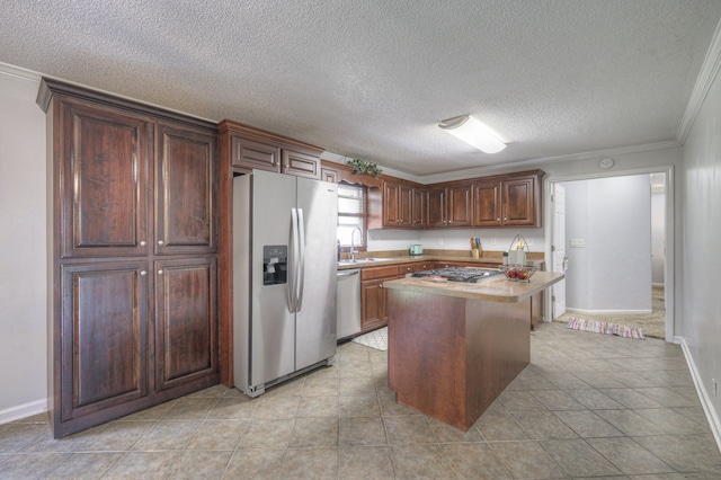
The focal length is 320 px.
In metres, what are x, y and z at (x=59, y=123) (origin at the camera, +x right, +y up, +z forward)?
(-1.89, 0.73, 2.00)

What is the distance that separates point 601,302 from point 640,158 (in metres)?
2.40

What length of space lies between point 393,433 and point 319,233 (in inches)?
67.6

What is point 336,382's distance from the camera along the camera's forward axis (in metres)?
2.75

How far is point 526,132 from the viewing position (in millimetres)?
3297

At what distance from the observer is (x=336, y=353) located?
339 cm

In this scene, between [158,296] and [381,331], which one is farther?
[381,331]

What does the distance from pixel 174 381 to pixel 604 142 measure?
494 cm

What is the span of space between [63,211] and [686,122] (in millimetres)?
4993

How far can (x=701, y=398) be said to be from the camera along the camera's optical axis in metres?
2.35

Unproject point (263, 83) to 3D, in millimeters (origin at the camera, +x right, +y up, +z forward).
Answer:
(-676, 1083, 2211)

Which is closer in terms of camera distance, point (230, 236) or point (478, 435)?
point (478, 435)

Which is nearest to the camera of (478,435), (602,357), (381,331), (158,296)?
(478,435)

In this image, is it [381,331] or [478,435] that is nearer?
[478,435]

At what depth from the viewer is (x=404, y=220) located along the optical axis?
509 cm

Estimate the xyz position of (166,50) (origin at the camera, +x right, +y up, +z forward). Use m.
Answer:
(-1.10, 1.07, 1.80)

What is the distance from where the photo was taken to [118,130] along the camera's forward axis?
225 centimetres

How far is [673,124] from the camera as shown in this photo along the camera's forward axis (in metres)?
3.06

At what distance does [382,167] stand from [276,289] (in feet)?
9.56

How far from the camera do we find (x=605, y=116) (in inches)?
113

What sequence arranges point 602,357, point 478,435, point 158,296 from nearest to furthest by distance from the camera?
point 478,435 → point 158,296 → point 602,357

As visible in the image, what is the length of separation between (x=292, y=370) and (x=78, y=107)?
8.03 feet

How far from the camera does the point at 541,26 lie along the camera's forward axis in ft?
5.30
